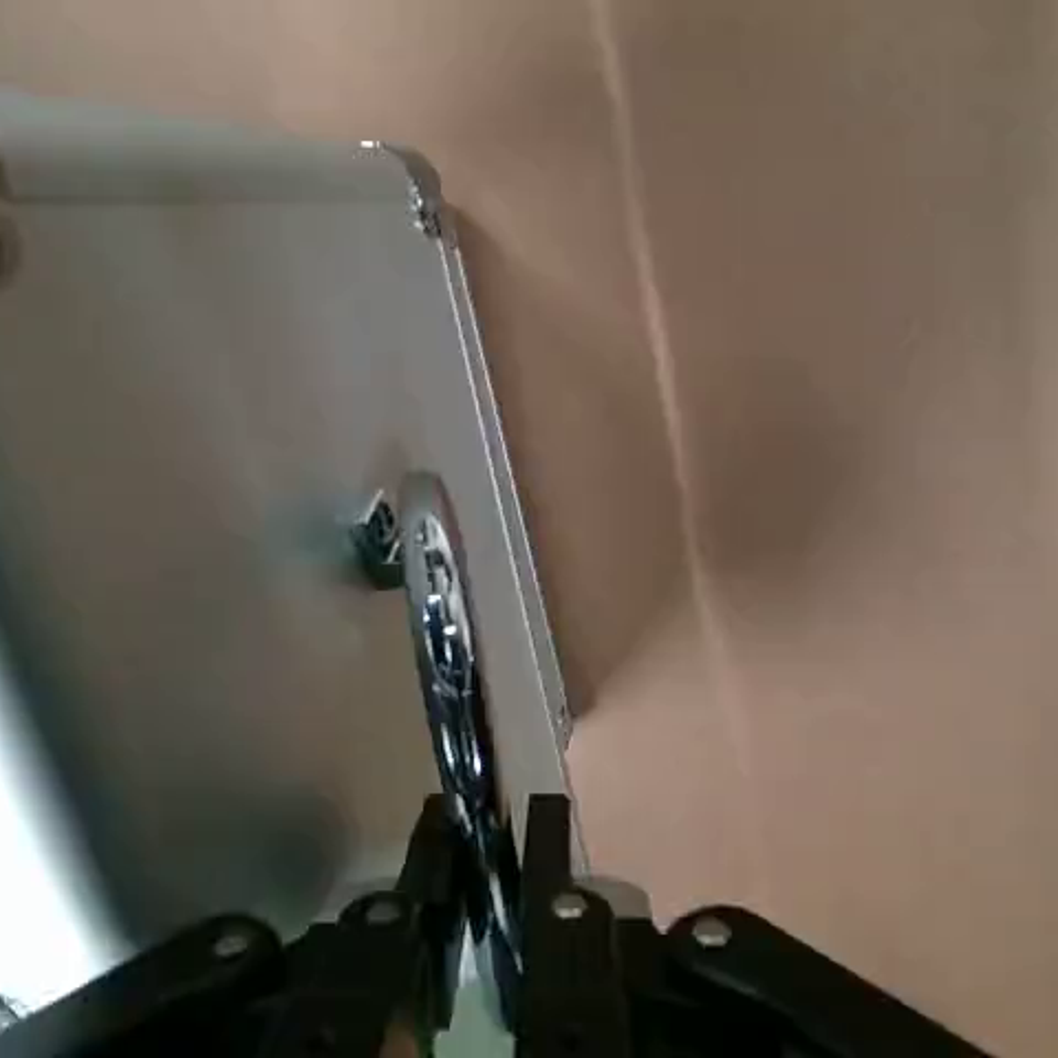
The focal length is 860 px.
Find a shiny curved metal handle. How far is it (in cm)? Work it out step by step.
Position in the image: (437, 574)
Edge pixels: (416, 472), (511, 1012)
Size in the image = sqrt((511 - 416)^2 + (1012 - 472)^2) = 548 px
Physical size ≈ 8.9 cm
Depth = focal length * physical size / size in the image = 860 * 8.9 / 548 = 14.0 cm
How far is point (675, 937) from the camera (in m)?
0.107
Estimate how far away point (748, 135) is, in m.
0.300
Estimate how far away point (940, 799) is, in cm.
37.6
